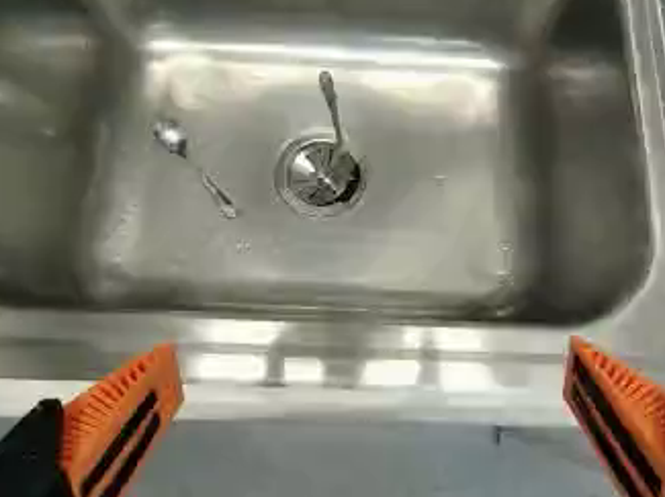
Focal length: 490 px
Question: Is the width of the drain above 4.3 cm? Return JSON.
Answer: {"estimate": true}

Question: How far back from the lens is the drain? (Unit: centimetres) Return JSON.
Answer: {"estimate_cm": 59.0}

